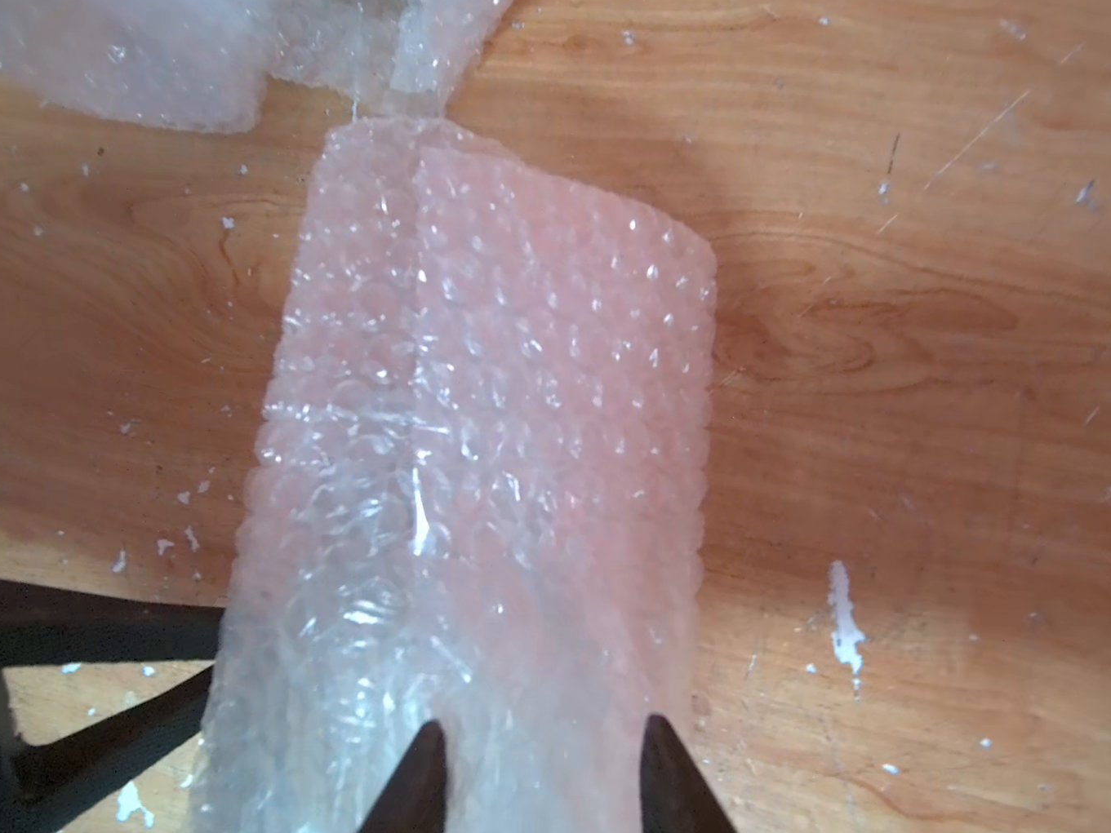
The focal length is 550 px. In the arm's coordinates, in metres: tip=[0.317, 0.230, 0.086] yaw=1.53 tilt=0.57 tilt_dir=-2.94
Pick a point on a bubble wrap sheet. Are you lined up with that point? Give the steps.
Bubble wrap sheet: pixel (153, 42)
Going straight down, the gripper lands at: (586, 640)
Error right in the image ~ -0.119 m
Error up in the image ~ 0.158 m
Image right, in the arm's axes = (cos(yaw), sin(yaw)) = (cos(1.53), sin(1.53)) = (0.041, 0.999)
Image up, in the arm's axes = (-sin(yaw), cos(yaw)) = (-0.999, 0.041)
Move = error right * image right + error up * image up = -0.119 * (0.041, 0.999) + 0.158 * (-0.999, 0.041) = (-0.163, -0.112) m
New position = tip + move = (0.317, 0.230) + (-0.163, -0.112) = (0.154, 0.118) m
Distance to move = sqrt((-0.163)**2 + (-0.112)**2) = 0.198 m
Lined up (within 0.02 m)? 0.198 >= 0.02, so no
